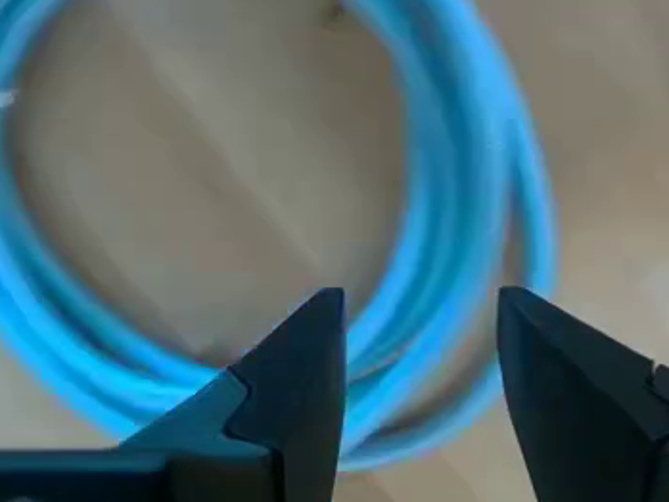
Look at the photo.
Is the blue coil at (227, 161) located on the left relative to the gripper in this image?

Yep.

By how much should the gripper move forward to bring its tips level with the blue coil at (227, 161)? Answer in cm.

Estimated 4.1 cm.

